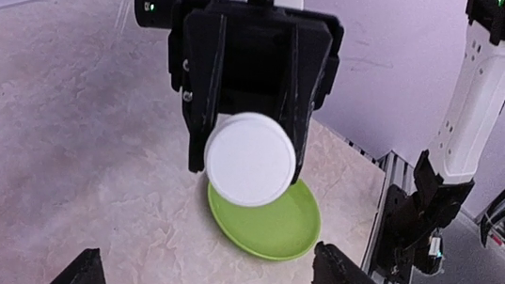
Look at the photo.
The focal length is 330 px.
The gripper is, relative to the cap @ (249,159) in this image, on the left.
best vertical move in the frame to get away from the cap @ (249,159): down
